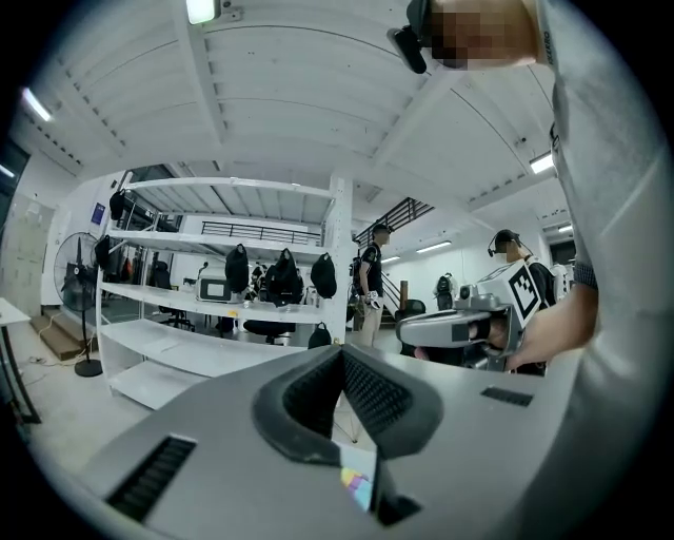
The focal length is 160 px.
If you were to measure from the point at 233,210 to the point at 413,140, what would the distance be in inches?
80.65

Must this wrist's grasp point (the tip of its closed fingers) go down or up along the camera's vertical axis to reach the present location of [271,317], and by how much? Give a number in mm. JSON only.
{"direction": "down", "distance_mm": 235}

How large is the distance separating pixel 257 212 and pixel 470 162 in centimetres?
261.5

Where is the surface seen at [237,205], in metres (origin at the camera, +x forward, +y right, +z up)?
(1.216, -0.880, 0.559)

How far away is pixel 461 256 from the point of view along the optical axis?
137.02 inches

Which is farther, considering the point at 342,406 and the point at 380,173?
the point at 380,173

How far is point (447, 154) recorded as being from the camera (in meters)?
1.451

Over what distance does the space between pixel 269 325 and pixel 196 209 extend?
4.766ft

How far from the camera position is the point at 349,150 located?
5.559ft

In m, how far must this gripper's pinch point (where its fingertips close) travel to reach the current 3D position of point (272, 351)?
1.392

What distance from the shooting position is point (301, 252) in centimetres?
94.8

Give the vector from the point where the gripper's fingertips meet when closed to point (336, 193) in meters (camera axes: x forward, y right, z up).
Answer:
(0.943, -0.010, 0.579)

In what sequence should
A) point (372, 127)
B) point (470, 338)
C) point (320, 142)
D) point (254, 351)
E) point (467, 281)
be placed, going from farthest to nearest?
1. point (467, 281)
2. point (320, 142)
3. point (372, 127)
4. point (254, 351)
5. point (470, 338)

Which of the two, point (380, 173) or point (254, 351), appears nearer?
point (254, 351)

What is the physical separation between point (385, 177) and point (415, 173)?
1.620 feet

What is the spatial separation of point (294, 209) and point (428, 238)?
4.311 m

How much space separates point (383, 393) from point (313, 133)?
6.967 feet

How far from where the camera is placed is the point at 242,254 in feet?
2.630

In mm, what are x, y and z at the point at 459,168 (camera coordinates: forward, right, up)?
(1599, 1652, 1346)

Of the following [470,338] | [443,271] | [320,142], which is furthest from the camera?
[443,271]

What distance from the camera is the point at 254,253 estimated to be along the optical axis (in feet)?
3.716

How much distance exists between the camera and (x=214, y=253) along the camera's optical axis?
1.278 m

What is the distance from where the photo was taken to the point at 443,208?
2.233 meters

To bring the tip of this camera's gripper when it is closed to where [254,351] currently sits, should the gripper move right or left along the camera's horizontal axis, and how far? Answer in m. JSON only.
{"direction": "left", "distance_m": 0.687}

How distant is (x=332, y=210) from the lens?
50.26 inches

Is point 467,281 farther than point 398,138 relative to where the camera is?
Yes

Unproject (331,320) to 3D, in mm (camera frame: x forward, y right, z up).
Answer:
(944, -34, -319)
